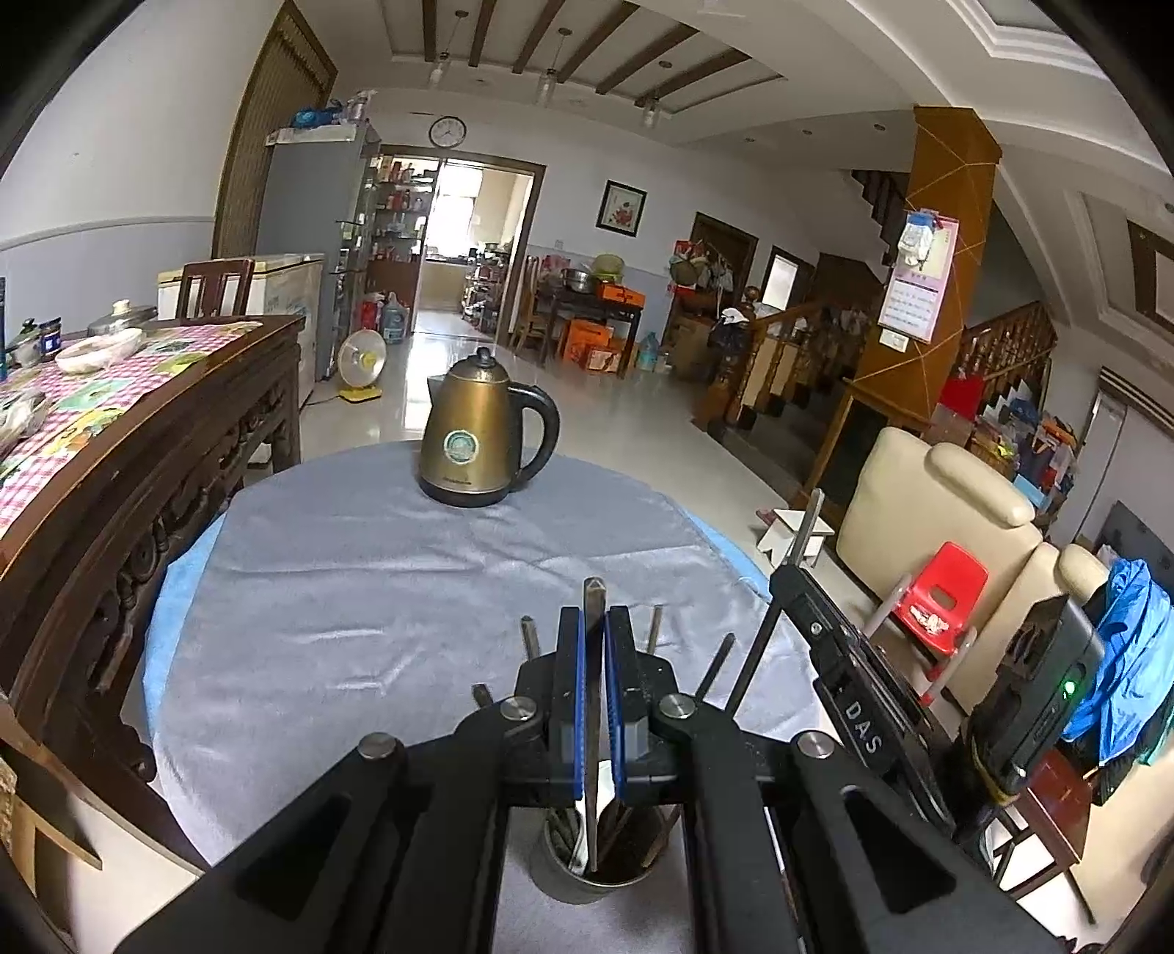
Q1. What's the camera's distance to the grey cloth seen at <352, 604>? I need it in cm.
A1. Close to 45.5 centimeters.

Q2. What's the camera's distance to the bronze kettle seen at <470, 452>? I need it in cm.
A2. Close to 64.5 centimeters.

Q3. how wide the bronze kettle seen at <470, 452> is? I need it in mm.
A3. Somewhere near 204 millimeters.

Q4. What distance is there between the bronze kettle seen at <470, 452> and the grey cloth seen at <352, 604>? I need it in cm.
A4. Roughly 28.5 centimeters in a straight line.

